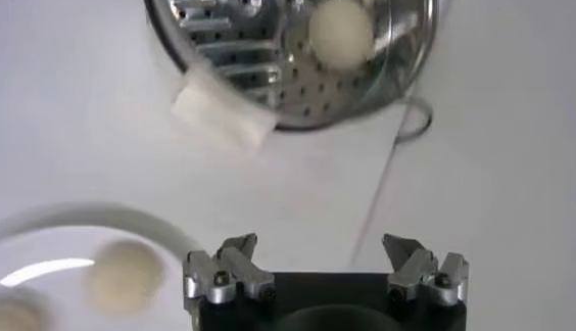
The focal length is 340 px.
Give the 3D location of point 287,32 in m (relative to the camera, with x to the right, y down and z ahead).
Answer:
(0.000, -0.144, 0.366)

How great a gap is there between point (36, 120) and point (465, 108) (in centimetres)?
60.3

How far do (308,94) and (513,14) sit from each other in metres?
0.41

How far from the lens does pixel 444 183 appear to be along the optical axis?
0.53 m

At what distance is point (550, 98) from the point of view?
0.48m

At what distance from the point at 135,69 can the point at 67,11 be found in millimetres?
95

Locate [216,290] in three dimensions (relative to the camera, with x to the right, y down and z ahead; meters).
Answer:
(-0.030, 0.052, 0.143)

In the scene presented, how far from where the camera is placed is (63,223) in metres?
0.41

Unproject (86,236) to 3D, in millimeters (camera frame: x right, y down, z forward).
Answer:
(-230, 81, 397)

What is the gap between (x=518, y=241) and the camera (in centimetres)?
46.6

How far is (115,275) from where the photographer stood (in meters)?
0.41

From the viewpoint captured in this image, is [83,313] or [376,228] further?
[376,228]

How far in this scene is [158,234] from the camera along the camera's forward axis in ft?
1.46

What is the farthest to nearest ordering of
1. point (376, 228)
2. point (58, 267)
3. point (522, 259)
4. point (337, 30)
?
point (376, 228)
point (522, 259)
point (58, 267)
point (337, 30)

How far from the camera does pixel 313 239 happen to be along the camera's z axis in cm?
53.1

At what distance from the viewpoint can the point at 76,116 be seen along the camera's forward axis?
414 mm

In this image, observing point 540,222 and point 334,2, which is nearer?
point 334,2

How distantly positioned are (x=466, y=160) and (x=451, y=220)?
98mm

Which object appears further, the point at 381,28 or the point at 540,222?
the point at 540,222

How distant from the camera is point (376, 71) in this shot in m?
0.38

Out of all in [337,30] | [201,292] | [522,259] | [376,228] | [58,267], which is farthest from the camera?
[376,228]

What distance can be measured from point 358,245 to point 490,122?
28.9 cm

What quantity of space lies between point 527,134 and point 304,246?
14.83 inches
